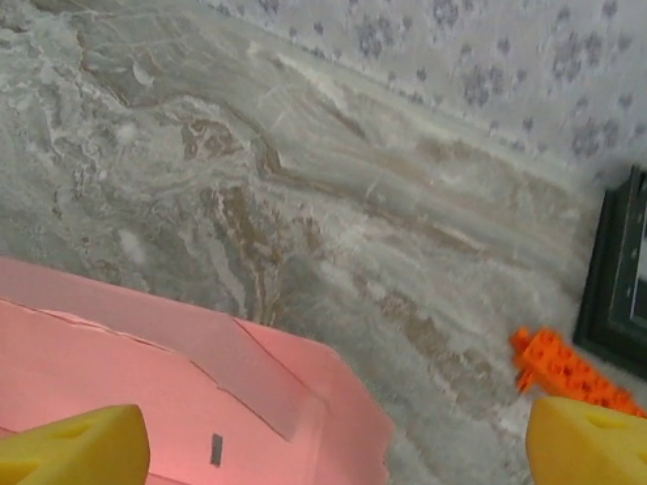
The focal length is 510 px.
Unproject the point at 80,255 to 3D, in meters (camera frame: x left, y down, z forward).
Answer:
(0.177, 0.009, 0.373)

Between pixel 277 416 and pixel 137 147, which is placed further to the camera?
pixel 137 147

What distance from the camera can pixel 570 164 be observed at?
0.50m

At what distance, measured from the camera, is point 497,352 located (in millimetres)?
387

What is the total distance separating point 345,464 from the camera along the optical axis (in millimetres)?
209

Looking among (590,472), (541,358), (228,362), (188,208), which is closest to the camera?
(590,472)

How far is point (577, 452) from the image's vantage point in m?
0.08

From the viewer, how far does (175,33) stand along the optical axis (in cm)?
50.3

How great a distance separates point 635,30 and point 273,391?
394mm

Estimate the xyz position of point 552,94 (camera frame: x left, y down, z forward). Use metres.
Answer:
(-0.210, -0.136, 0.461)

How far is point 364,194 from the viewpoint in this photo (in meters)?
0.44

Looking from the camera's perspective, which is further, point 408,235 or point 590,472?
point 408,235

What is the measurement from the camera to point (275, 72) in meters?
0.50

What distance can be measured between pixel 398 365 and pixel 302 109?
25.2 centimetres

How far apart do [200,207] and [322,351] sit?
239mm

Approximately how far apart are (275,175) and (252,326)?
24.9 cm

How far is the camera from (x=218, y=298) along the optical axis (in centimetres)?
37.4

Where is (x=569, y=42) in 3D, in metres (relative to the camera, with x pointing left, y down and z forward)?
(-0.206, -0.168, 0.418)

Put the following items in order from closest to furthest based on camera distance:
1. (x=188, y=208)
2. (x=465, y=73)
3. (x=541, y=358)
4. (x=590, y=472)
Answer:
1. (x=590, y=472)
2. (x=541, y=358)
3. (x=188, y=208)
4. (x=465, y=73)

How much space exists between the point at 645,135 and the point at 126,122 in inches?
18.10

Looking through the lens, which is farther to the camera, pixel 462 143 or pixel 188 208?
pixel 462 143

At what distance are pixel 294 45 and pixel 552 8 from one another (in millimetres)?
248

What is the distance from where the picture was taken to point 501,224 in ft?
1.48
